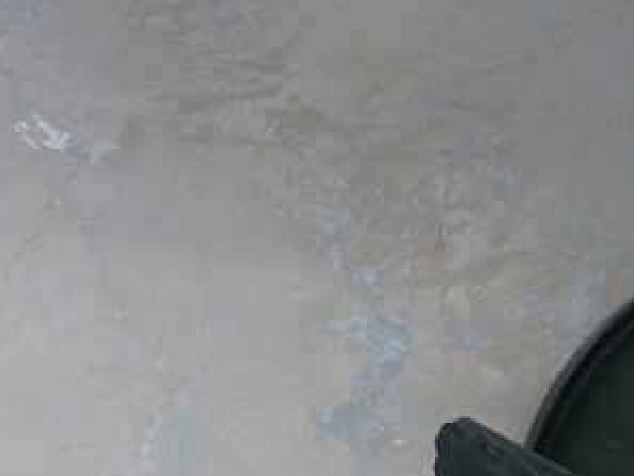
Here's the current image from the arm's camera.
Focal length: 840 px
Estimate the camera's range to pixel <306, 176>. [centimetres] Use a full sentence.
From where the picture was taken, pixel <306, 176> is about 34.4 cm away.

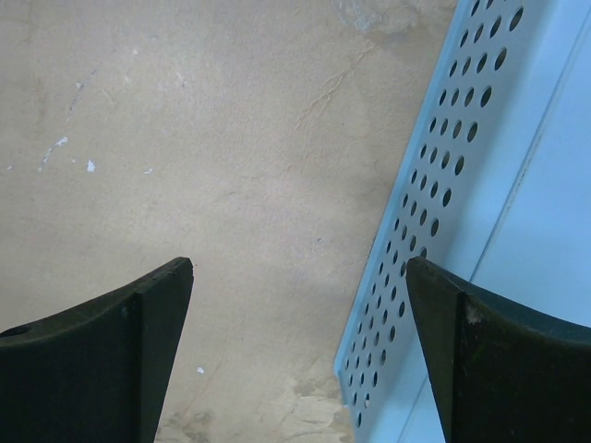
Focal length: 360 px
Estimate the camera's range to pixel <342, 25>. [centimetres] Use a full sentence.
From where the picture was taken, pixel <342, 25> is about 19.7 cm away.

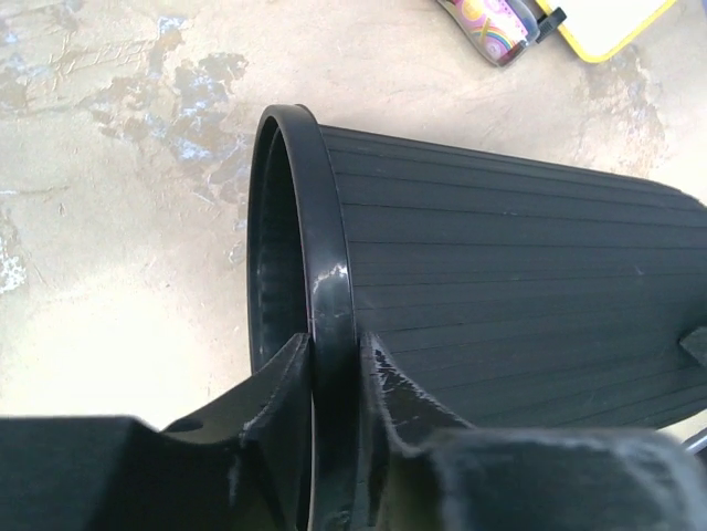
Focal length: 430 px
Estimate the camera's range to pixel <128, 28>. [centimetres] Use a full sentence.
From where the picture was taken, pixel <128, 28> is about 33.1 cm away.

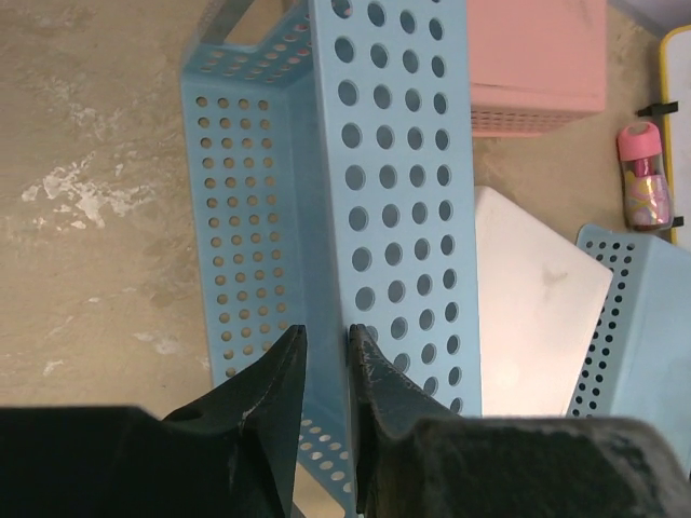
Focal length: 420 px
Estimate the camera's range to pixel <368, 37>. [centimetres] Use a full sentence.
From where the picture was taken, pixel <368, 37> is about 15.1 cm away.

